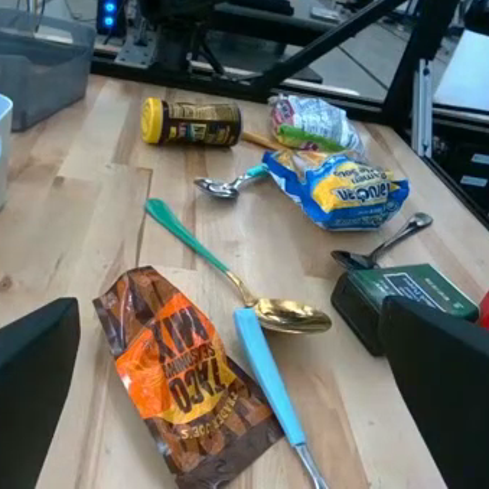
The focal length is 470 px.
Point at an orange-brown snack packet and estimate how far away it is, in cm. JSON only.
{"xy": [196, 397], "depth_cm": 24.4}
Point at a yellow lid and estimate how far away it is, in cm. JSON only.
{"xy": [152, 108], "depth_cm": 50.4}
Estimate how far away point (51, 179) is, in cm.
42.8
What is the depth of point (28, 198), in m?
0.396
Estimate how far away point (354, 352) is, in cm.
31.0
